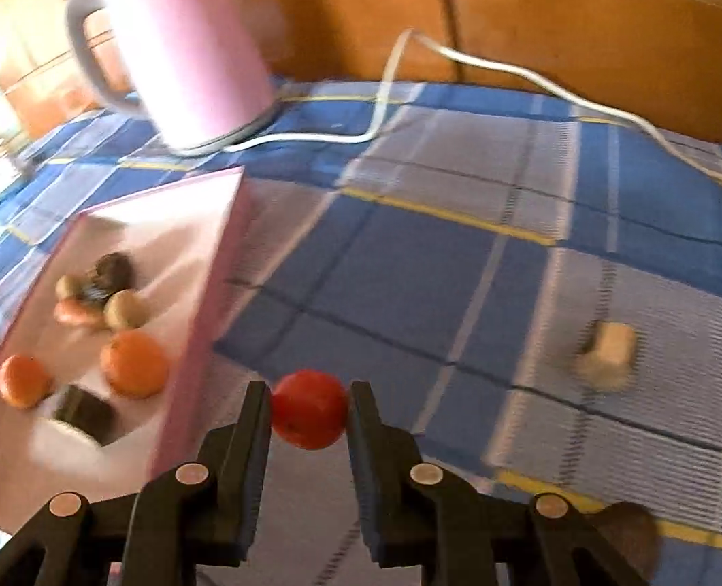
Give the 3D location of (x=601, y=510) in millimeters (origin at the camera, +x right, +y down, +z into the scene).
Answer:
(109, 95, 144)

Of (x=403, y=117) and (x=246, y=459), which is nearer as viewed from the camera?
(x=246, y=459)

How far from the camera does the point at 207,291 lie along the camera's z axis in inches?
9.11

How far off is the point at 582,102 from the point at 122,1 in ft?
1.465

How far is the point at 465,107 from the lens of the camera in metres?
0.372

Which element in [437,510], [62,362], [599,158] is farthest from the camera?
[599,158]

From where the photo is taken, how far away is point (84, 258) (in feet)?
1.057

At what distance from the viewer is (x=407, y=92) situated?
0.408 metres

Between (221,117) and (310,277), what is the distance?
23.4cm

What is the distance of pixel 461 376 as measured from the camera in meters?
0.205

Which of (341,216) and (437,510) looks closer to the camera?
(437,510)

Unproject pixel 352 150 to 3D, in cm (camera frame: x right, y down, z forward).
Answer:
(-0.5, -12.3, 34.9)

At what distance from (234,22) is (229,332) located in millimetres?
313

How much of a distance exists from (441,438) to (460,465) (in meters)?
0.016

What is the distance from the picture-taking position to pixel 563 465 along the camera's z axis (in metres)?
0.164

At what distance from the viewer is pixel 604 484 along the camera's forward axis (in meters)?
0.153

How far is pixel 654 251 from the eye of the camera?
0.230 m

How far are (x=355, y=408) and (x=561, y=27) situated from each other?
1.349ft

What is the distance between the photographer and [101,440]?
18.6 centimetres

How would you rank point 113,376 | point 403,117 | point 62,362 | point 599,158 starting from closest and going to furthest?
point 113,376, point 62,362, point 599,158, point 403,117

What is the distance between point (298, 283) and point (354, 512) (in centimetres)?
14.4

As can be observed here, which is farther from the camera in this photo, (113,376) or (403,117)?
(403,117)

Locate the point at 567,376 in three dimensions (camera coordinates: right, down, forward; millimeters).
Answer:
(106, 43, 193)
